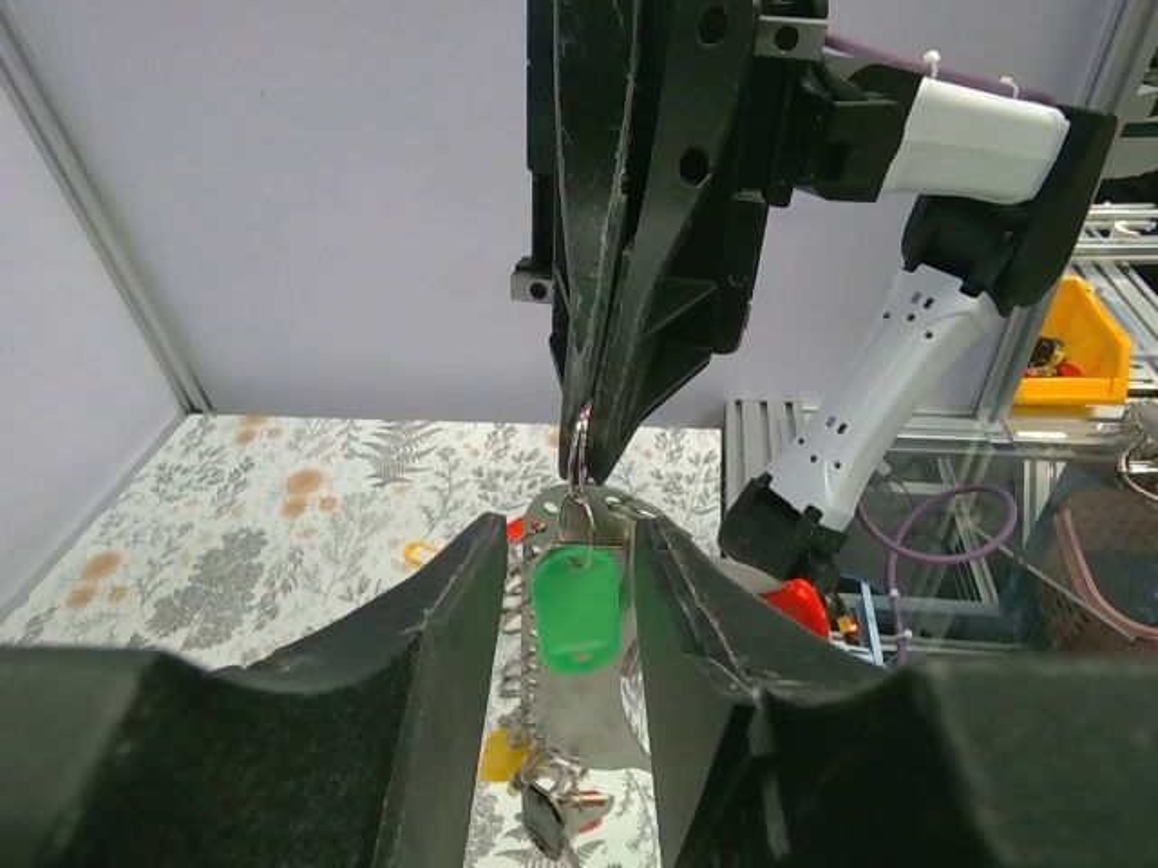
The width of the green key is 20 mm.
